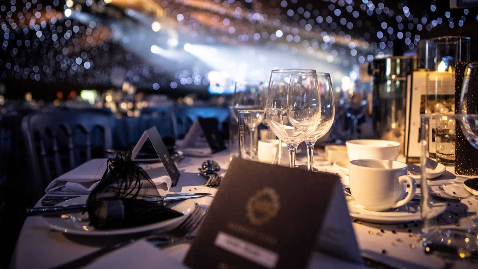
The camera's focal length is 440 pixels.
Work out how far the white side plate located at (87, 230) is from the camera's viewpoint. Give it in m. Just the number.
0.467
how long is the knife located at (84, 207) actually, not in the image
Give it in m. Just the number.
0.207
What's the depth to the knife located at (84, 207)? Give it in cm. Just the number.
49.7
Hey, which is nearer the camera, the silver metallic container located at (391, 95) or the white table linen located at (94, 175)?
white table linen
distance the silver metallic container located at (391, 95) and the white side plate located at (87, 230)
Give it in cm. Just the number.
67.8
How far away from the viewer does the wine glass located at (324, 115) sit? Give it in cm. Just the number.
61.6
